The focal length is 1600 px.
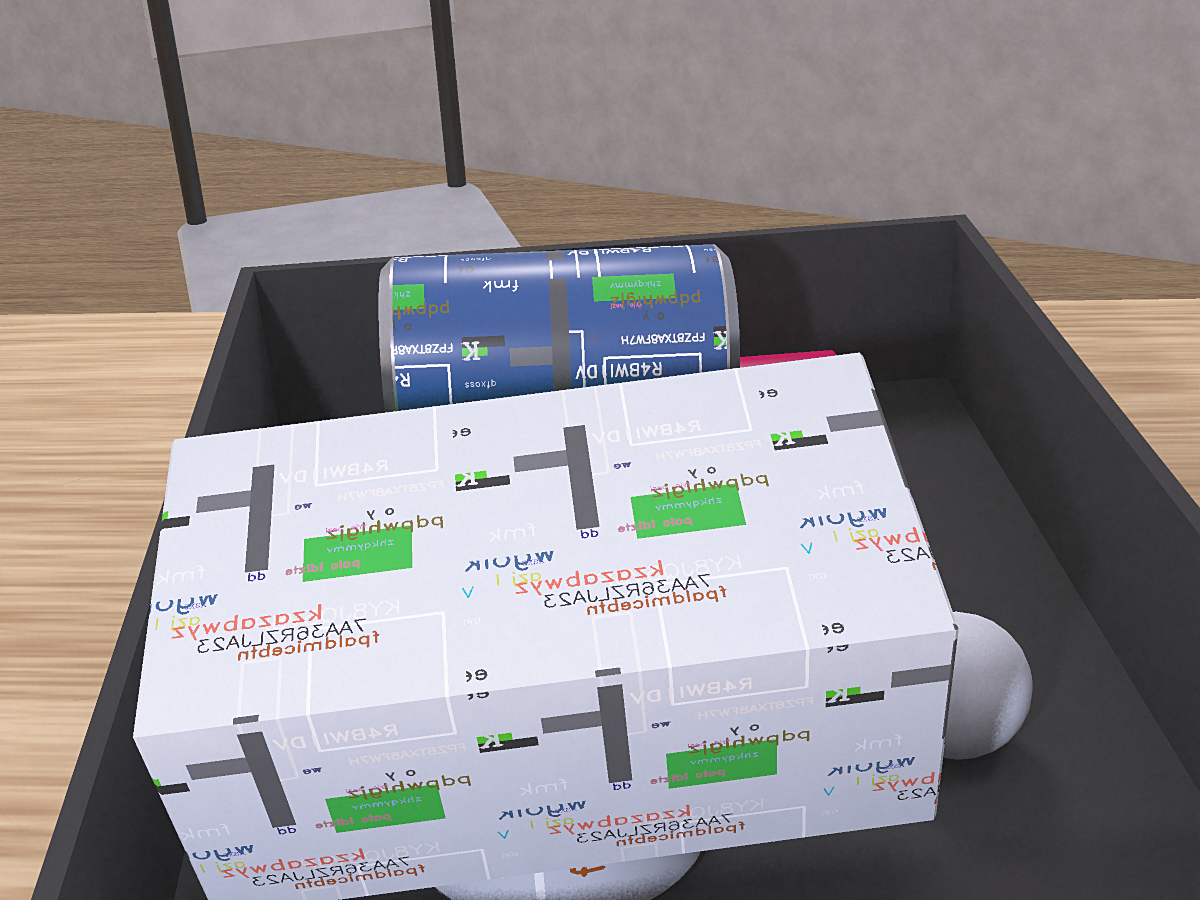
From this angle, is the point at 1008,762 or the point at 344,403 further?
the point at 344,403

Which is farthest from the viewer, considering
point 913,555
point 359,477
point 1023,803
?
point 1023,803

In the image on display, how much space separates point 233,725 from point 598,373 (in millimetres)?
229

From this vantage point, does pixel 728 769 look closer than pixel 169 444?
Yes

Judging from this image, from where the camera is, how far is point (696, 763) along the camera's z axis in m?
0.370

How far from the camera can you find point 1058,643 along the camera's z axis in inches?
20.49

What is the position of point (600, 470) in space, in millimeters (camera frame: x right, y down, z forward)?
(0, 5, 391)

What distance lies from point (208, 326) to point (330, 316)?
15.5cm

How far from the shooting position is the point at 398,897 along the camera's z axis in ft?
1.423

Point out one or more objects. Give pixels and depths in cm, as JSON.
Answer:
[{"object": "can", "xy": [551, 321], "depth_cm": 53.8}]

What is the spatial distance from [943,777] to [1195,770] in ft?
0.232

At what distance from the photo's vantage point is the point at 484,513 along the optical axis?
0.383m

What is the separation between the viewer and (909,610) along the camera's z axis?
1.154 feet

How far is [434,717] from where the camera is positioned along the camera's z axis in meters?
0.349

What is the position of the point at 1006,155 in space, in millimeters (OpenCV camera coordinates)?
(821, -595, 3231)

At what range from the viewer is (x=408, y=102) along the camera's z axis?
3.889 metres

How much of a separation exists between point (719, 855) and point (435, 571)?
0.430ft

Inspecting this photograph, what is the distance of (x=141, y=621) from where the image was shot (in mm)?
429
